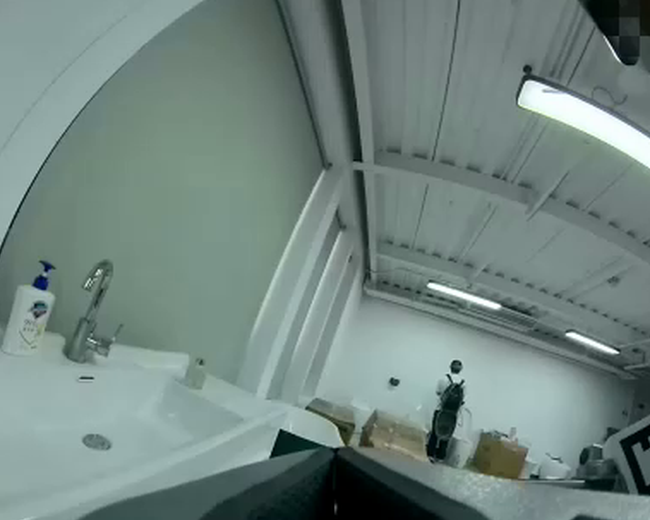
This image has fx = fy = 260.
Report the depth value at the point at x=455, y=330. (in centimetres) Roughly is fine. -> 447
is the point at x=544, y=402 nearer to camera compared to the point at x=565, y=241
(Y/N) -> N.
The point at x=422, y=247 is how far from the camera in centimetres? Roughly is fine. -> 377
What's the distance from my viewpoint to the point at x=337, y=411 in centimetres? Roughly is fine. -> 240
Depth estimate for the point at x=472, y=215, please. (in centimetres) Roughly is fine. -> 273
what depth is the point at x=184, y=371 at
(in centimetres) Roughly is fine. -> 90
